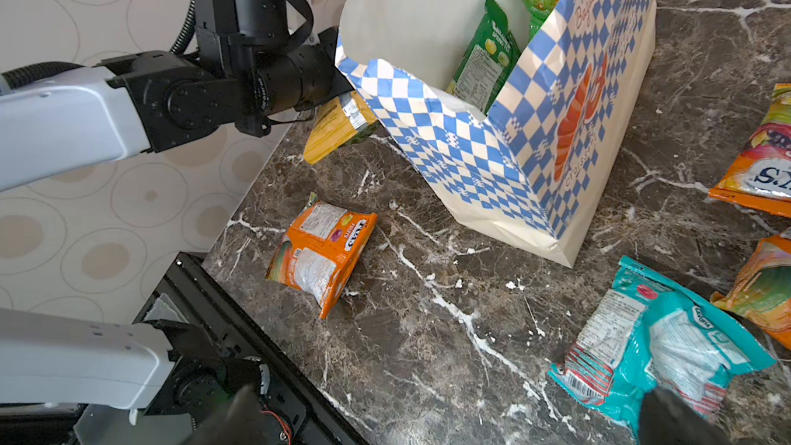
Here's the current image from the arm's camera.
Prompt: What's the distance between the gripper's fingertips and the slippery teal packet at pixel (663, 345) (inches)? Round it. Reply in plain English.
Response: Estimated at 12 in.

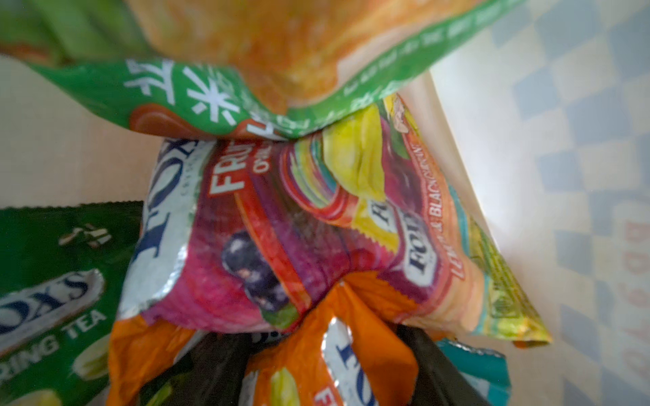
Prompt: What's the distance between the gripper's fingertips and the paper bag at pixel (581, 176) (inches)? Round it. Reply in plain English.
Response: Estimated at 4 in.

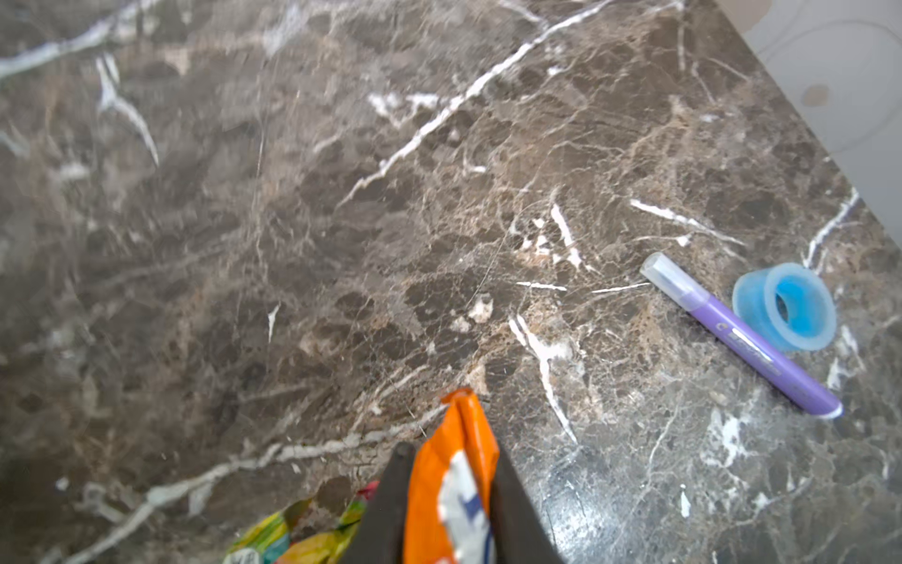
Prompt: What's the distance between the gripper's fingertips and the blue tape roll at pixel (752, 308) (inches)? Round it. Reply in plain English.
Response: Estimated at 8 in.

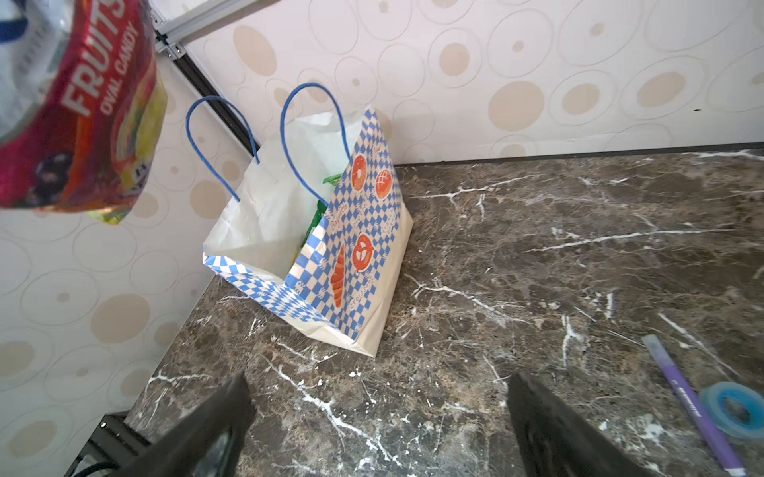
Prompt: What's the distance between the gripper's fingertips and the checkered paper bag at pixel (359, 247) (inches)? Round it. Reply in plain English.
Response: Estimated at 12 in.

